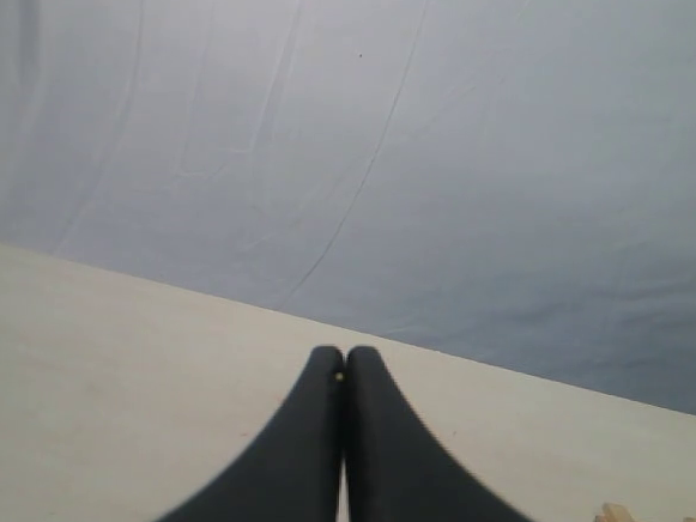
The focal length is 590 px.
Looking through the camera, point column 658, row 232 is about 811 mm away.
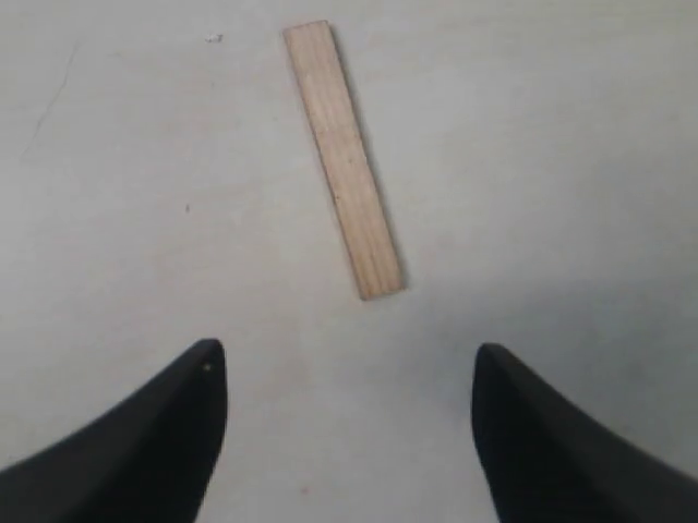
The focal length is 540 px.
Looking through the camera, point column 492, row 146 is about 228 mm away.
